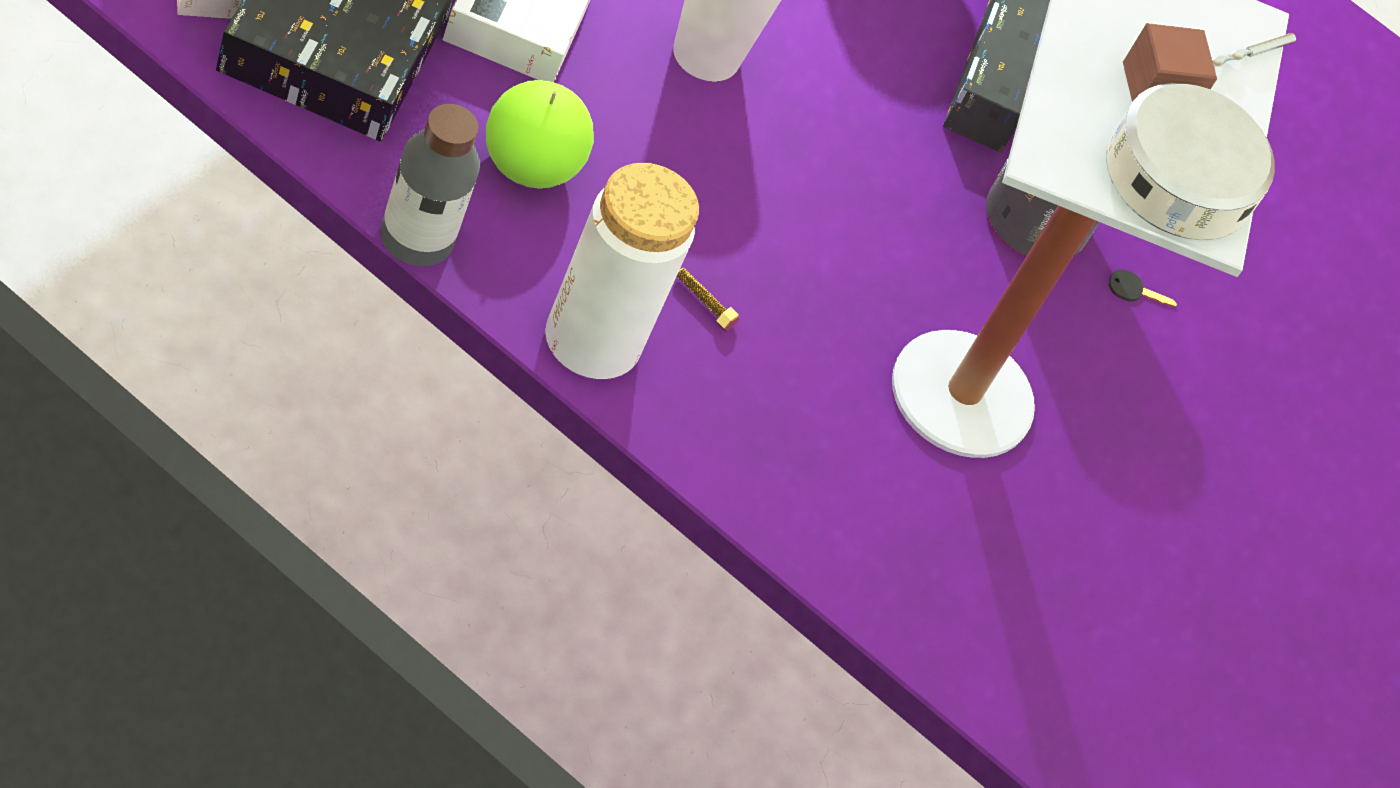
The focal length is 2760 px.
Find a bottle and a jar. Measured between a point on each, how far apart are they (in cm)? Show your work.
Bottle: pixel (432, 188), depth ~ 163.9 cm
Jar: pixel (622, 270), depth ~ 159.5 cm
Offset in the image plane ~ 12.5 cm
Depth offset = 163.9 - 159.5 = 4.4 cm
Distance = sqrt(offset in the image plane**2 + depth offset**2) = sqrt(12.5**2 + 4.4**2) = 13.3 cm
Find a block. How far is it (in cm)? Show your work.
Pixel: (1168, 59)
Edges: (1123, 65), (1209, 51)
Size in pixels = sqrt((1209 - 1123)**2 + (65 - 51)**2) = 87 px
Actual size ~ 4.7 cm
Depth = focal length * actual size / size in pixels = 2760 * 4.7 / 87 = 149.1 cm
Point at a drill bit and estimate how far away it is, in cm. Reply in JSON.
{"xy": [1256, 49], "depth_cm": 155.2}
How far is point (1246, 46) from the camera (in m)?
1.56
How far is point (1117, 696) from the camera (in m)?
1.66
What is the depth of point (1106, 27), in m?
1.54
